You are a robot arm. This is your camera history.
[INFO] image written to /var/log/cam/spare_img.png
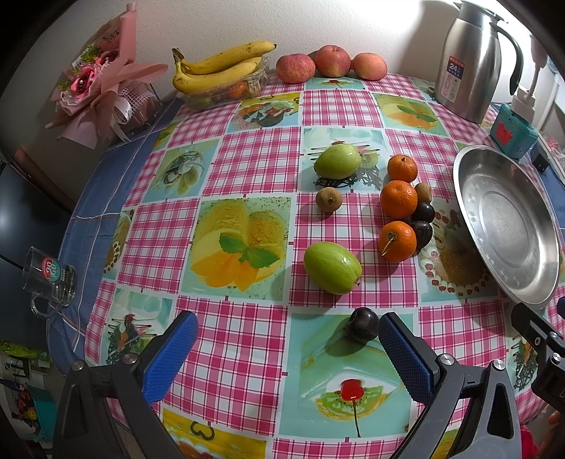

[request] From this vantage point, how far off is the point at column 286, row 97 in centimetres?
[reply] 32.6
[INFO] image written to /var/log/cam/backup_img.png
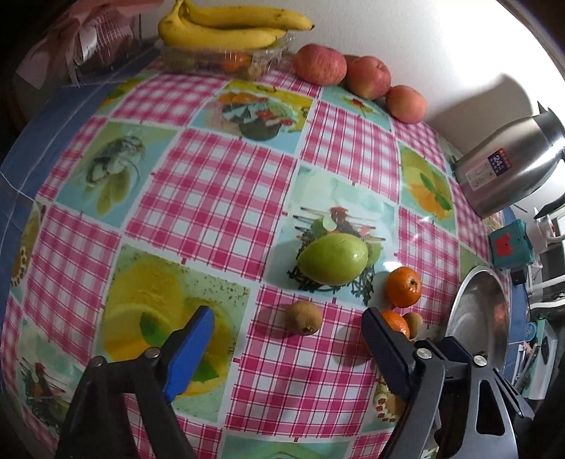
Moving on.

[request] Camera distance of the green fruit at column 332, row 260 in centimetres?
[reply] 14.8
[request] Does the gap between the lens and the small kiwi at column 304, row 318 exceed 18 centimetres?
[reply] nope
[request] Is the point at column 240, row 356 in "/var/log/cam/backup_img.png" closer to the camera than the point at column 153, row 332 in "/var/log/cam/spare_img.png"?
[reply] yep
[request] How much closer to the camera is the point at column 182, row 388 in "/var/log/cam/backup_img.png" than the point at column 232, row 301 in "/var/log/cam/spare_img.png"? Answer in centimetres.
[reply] 14.5
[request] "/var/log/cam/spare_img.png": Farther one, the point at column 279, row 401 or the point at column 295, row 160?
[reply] point at column 295, row 160
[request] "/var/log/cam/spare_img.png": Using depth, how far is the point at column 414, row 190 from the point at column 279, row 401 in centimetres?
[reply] 23.8
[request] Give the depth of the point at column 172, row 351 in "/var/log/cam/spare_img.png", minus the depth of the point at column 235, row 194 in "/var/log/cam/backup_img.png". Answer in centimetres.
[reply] -10.2
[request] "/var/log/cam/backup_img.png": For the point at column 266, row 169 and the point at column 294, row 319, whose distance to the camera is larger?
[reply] point at column 266, row 169
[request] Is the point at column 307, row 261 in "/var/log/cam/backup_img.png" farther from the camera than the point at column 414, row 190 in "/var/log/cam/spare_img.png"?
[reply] nope
